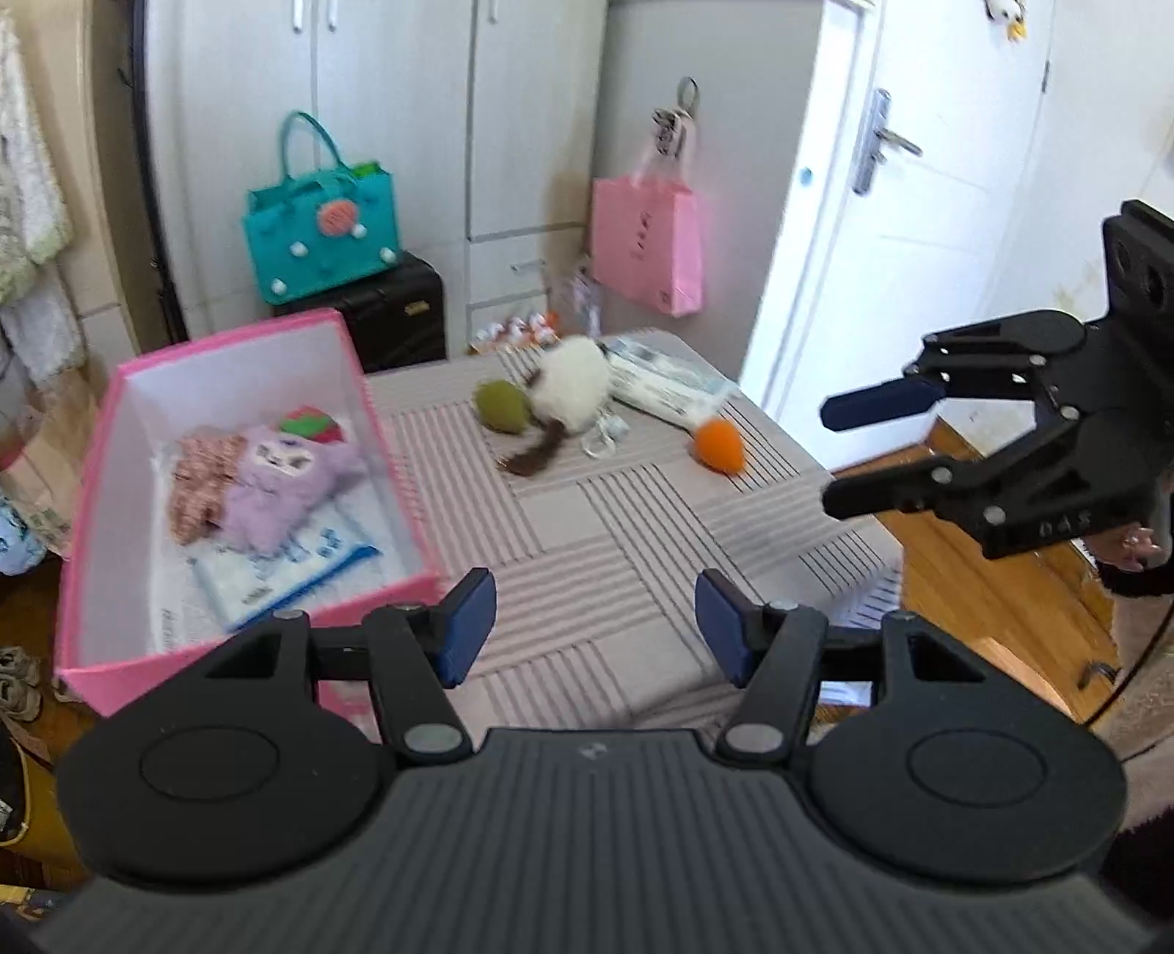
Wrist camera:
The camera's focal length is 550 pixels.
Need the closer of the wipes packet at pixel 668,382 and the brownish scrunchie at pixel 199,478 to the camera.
The brownish scrunchie.
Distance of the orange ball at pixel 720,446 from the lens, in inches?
About 18.2 in.
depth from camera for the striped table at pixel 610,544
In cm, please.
About 40.0 cm.
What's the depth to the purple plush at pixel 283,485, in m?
About 0.335 m.
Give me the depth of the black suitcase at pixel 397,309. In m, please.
About 1.020 m.
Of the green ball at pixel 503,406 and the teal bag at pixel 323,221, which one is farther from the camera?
The teal bag.
